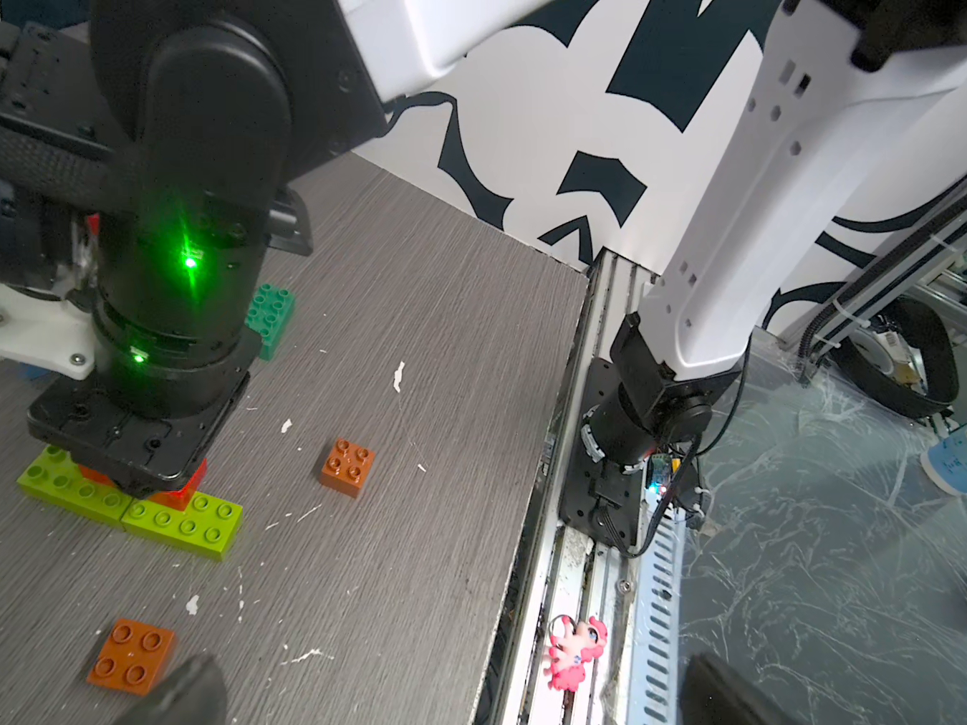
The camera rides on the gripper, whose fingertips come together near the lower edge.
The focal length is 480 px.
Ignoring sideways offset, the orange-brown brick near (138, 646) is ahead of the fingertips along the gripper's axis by 4.8 in.
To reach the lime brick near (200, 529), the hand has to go left.
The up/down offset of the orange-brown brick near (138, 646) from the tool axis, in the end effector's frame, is 5.6 in down.
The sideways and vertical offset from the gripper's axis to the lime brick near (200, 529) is 6.3 in to the left and 4.6 in down.
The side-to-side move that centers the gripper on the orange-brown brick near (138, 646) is 6.7 in to the left.
